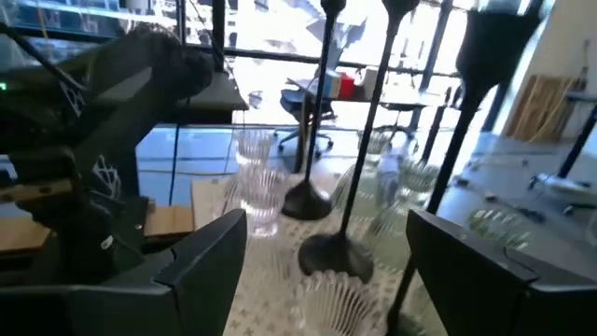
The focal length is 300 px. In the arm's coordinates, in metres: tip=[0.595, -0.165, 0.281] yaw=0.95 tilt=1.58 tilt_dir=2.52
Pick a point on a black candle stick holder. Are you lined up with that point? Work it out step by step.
Black candle stick holder: at (328, 251)
Spot straight below the gripper: below the image
Gap right in the image: about 0.019 m
Gap up in the image: about 0.117 m
Image right, in the arm's axes = (cos(yaw), sin(yaw)) = (cos(0.95), sin(0.95)) = (0.582, 0.813)
Image up, in the arm's axes = (-sin(yaw), cos(yaw)) = (-0.813, 0.582)
Move = gap right * image right + gap up * image up = 0.019 * (0.582, 0.813) + 0.117 * (-0.813, 0.582) = (-0.084, 0.084) m
New position = tip + move = (0.595, -0.165) + (-0.084, 0.084) = (0.511, -0.081) m
Length of the move = sqrt((-0.084)^2 + 0.084^2) = 0.119 m
Lined up (within 0.02 m)? 0.119 >= 0.02, so no
